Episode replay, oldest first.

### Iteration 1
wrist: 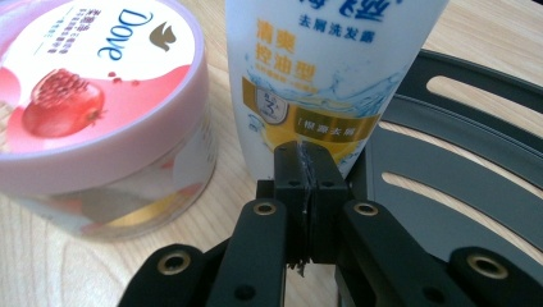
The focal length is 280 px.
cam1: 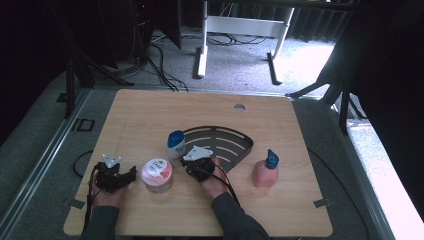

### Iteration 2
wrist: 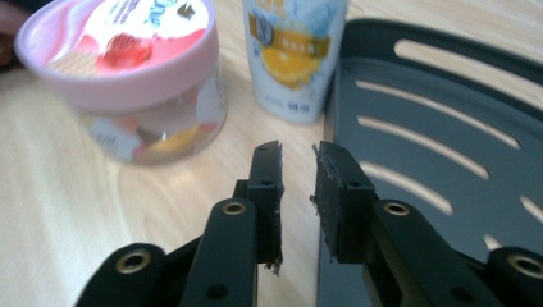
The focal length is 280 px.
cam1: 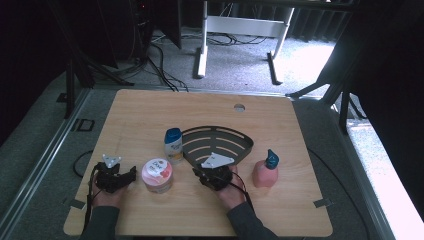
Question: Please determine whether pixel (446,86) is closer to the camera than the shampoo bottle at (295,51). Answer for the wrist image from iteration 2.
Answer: No

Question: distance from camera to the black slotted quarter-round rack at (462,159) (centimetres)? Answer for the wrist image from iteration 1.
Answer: 17.0 centimetres

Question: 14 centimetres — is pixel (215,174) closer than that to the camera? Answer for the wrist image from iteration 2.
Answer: No

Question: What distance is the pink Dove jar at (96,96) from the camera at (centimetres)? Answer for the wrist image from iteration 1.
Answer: 8.7 centimetres

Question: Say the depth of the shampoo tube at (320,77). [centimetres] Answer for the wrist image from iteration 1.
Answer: 9.2 centimetres

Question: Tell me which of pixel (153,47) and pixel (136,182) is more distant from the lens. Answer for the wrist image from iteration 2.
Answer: Pixel (136,182)

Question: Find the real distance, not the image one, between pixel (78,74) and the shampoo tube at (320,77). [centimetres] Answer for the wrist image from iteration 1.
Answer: 8.0 centimetres

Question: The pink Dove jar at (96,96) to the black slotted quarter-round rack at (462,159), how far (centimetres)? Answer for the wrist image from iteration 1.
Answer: 19.3 centimetres

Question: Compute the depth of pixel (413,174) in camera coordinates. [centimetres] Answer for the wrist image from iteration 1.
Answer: 16.1 centimetres

